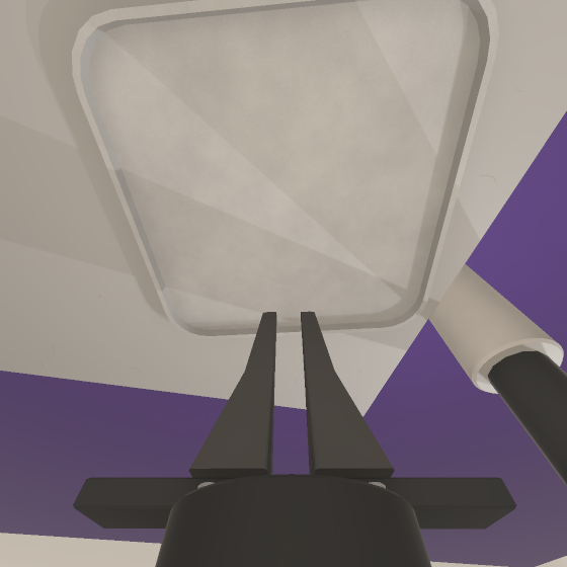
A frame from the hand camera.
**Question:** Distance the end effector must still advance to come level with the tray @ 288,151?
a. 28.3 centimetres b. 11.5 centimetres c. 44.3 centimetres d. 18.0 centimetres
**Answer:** b. 11.5 centimetres

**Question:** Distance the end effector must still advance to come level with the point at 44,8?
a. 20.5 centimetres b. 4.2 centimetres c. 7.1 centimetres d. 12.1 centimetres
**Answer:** d. 12.1 centimetres

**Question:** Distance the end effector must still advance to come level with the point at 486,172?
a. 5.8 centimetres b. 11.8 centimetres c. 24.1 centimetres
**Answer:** b. 11.8 centimetres

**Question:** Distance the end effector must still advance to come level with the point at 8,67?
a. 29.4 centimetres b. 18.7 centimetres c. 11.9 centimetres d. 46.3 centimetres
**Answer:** c. 11.9 centimetres

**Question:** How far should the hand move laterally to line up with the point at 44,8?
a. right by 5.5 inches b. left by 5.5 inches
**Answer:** b. left by 5.5 inches

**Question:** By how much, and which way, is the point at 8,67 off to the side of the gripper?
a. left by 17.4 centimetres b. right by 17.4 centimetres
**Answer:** a. left by 17.4 centimetres

